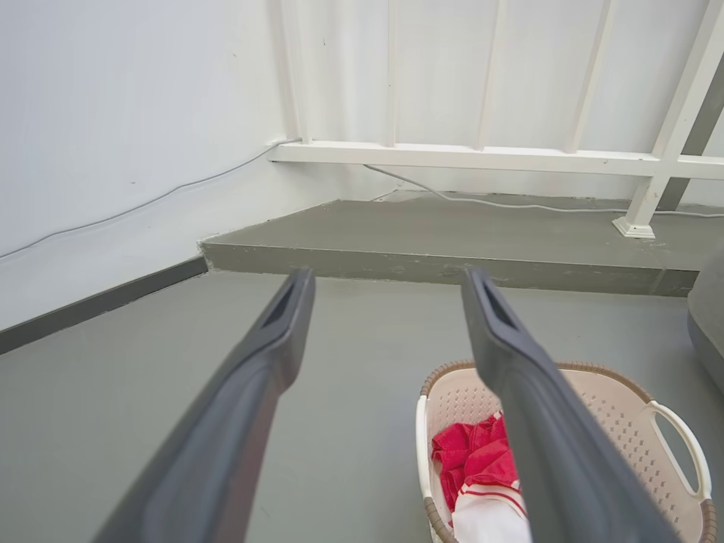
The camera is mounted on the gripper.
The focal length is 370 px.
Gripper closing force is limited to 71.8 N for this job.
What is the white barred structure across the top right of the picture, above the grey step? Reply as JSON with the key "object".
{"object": "railing"}

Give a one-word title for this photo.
Laundry

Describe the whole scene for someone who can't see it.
A gripper with two grey fingers points out over a smooth grey floor, with a basket holding red and white cloth at the lower right. Behind it is a low grey step with a white metal railing above it. The walls are white, and a thin cable runs along the left wall and over the step.

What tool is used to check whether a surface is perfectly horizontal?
A spirit level

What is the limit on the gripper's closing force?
71.8 N

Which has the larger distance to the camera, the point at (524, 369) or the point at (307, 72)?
the point at (307, 72)

